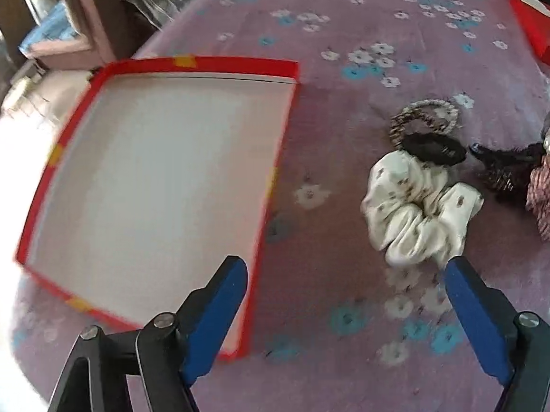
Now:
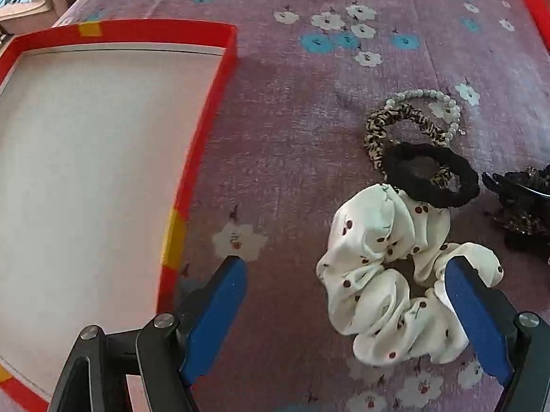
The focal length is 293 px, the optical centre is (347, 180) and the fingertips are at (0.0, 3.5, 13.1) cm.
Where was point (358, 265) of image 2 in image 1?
[387, 199]
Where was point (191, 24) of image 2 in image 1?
[267, 61]
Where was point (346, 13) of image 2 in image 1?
[372, 50]
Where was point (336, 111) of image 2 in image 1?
[371, 117]
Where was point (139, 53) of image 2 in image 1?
[226, 80]
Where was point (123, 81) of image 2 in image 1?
[218, 99]
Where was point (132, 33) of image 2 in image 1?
[220, 66]
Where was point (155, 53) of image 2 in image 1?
[239, 81]
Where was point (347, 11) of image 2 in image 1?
[373, 49]
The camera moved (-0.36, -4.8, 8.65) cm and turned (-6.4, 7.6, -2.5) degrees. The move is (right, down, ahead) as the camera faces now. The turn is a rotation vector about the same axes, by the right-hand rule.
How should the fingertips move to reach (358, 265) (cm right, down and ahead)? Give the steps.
Same point in image 1: (387, 199)
Lens distortion: small
With the camera's turn undone = (387, 199) rotated by (6.4, -7.6, 2.5) degrees = (348, 167)
Disparity in y = 167 - 265 = -98 px
Pixels from centre = 167 - 180 = -13 px
Depth = (focal length * move down - pixels from centre * move ahead) / disparity = (293 * (-4.8) - (-13) * 8.65) / (-98) = (-1406.4 - (-112.45)) / (-98) = -1293.95 / (-98) = 13.2 cm
Right of the camera = (x - centre x) * depth / focal length = (358 - 347) * 13.2 / 293 = 0.5 cm
Down from the camera = (y - centre y) * depth / focal length = (265 - 180) * 13.2 / 293 = 3.8 cm
From the fingertips = (right, down, depth) - fingertips = (0.5, 3.8, 13.2) - (0.0, 3.5, 13.1) = (0.5, 0.3, 0.1) cm
Between the fingers? yes
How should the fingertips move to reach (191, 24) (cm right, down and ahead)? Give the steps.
Same point in image 1: (267, 61)
Lens distortion: too large to triangulate
Depth ≈ 15.7 cm
Right of the camera ≈ -10.5 cm
Down from the camera ≈ -10.6 cm
From the fingertips = (right, down, depth) - fingertips = (-10.5, -10.6, 15.7) - (0.0, 3.5, 13.1) = (-10.5, -14.1, 2.6) cm
Between the fingers? no
